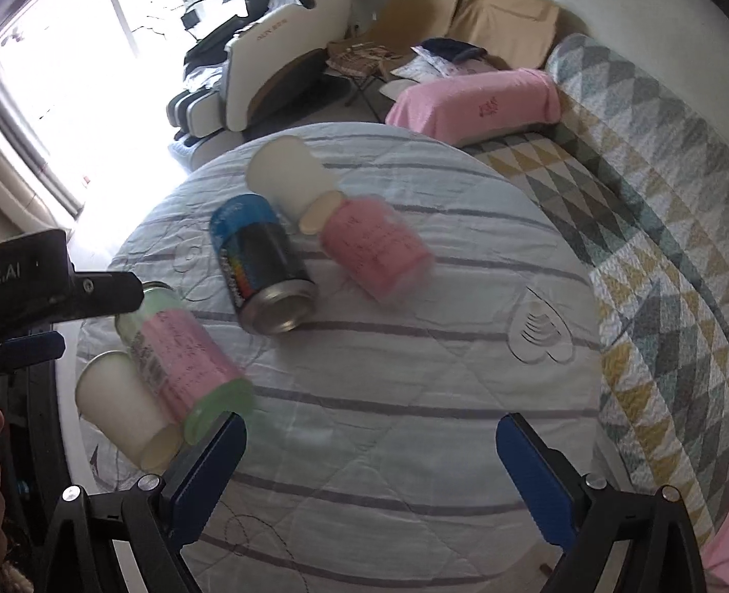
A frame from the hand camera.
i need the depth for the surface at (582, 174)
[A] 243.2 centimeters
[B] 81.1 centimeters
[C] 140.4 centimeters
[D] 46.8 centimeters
[B]

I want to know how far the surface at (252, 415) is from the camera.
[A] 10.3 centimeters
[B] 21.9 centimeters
[B]

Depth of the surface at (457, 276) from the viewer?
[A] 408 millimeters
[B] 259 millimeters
[B]

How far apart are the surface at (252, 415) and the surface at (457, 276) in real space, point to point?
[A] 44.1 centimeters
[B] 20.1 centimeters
[B]

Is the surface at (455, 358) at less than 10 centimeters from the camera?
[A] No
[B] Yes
[A]

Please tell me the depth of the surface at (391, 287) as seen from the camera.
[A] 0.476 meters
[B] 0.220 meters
[B]

